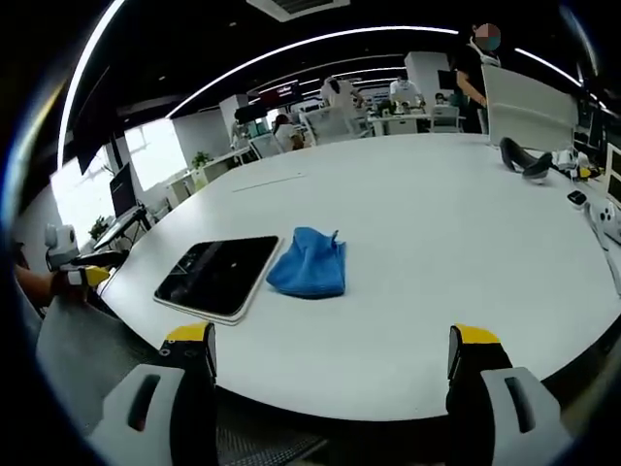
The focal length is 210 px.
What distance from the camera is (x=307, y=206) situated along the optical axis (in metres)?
0.41

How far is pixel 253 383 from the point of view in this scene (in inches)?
5.42

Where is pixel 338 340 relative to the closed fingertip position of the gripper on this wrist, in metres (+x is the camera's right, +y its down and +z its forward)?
(0.004, 0.036, 0.036)

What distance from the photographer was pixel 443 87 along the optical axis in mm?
2407

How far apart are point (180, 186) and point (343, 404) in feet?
17.10

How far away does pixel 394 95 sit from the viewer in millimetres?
2906

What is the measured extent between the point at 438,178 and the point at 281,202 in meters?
0.37

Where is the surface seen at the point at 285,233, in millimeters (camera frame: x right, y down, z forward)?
(-59, -5, 340)

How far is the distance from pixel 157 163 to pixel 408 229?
5493mm

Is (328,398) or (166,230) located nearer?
(328,398)

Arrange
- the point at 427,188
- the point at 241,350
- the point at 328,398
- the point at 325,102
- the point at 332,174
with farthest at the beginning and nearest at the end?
the point at 325,102, the point at 332,174, the point at 427,188, the point at 241,350, the point at 328,398

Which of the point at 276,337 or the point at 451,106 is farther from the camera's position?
the point at 451,106

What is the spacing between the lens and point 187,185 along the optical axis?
12.972ft

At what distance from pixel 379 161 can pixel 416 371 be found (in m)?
0.58

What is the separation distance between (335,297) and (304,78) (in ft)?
20.83

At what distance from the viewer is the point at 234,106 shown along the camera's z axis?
4627mm

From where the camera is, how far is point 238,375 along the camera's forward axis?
0.15 m

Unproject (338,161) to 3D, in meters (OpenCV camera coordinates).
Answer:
(0.060, -0.266, 0.691)

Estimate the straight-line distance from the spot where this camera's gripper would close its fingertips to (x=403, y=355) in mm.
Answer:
69

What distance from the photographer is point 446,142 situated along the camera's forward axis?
0.70 meters

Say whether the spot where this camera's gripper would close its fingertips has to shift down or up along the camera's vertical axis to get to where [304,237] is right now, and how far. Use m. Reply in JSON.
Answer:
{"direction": "up", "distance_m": 0.054}

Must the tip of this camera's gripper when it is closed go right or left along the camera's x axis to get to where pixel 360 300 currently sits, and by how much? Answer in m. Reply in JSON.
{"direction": "right", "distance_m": 0.028}

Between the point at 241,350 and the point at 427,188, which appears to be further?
the point at 427,188

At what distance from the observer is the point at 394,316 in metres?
0.17

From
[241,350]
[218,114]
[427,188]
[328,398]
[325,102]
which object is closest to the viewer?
[328,398]

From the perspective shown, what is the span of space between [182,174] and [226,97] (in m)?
2.65

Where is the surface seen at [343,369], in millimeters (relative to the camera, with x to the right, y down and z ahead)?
(18, 107, 139)
